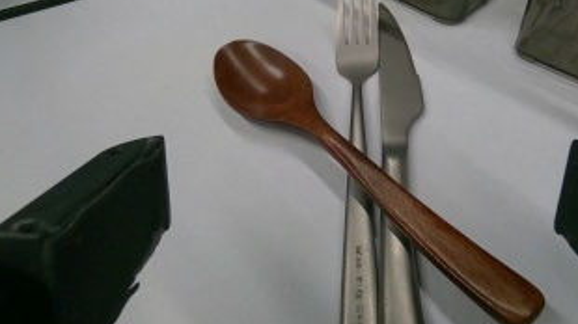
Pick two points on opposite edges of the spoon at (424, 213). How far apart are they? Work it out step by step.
True span ≈ 17.3 cm
Endpoints: (221, 51), (542, 308)
Apparent span = √((542 - 221)² + (308 - 51)²) = 411 px
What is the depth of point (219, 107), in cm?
21.1
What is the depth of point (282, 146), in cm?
18.8
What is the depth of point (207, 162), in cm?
18.8
